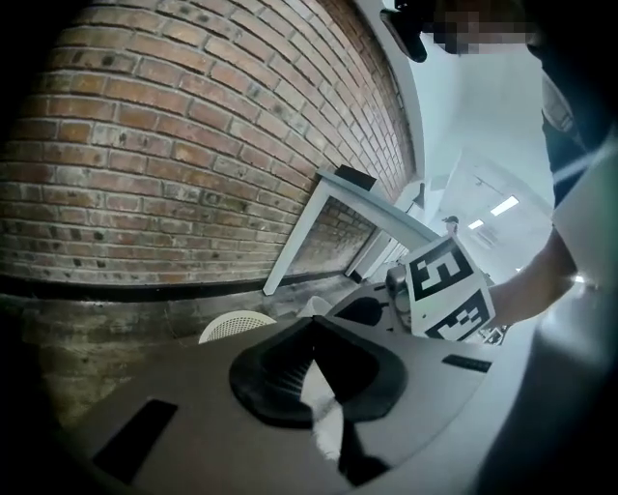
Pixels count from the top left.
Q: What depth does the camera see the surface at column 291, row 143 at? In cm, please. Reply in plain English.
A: Roughly 45.3 cm.
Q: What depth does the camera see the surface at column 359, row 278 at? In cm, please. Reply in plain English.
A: Roughly 171.4 cm.
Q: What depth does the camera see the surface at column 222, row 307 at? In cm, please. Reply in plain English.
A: Roughly 62.1 cm.
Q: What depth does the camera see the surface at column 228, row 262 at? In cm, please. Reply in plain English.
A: Roughly 60.0 cm.
